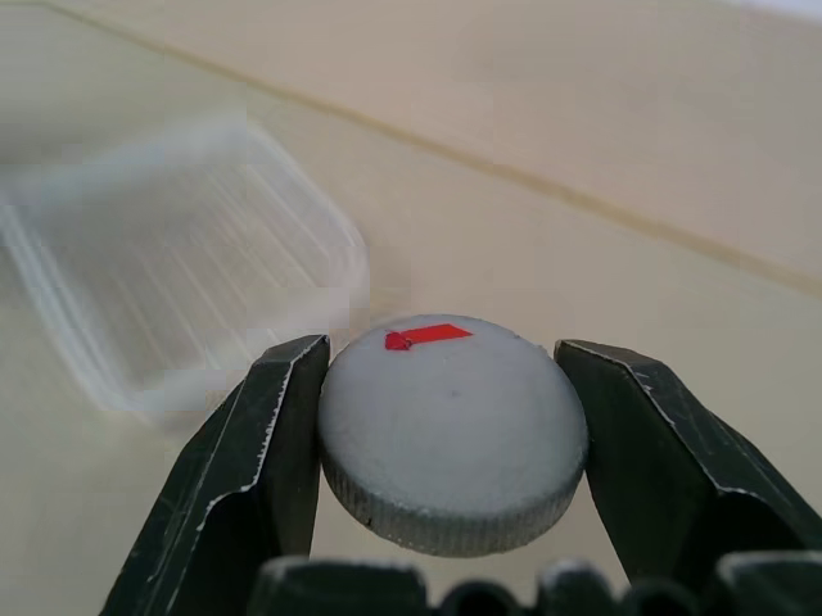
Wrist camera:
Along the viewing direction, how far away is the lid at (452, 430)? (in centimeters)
Approx. 7.8 centimeters
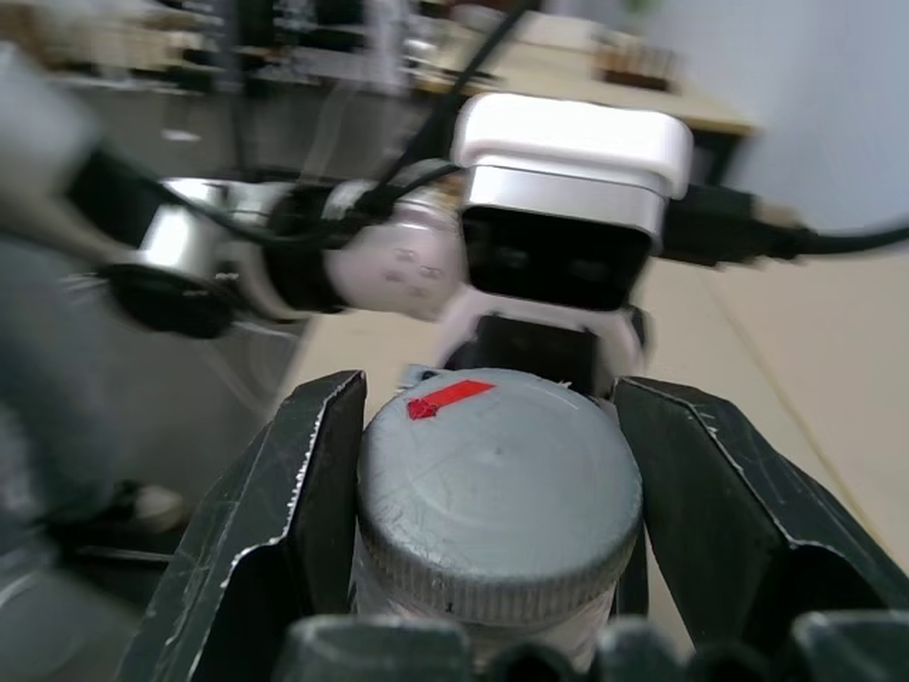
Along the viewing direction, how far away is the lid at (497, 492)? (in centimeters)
Approx. 8.2 centimeters
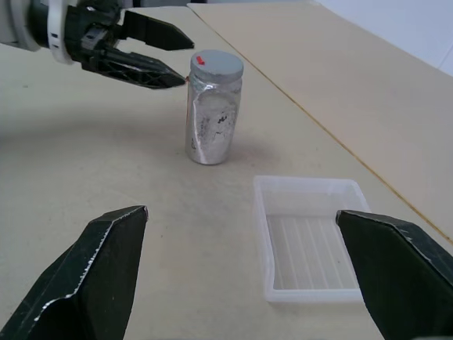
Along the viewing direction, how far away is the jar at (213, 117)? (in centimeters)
Approx. 30.3 centimeters
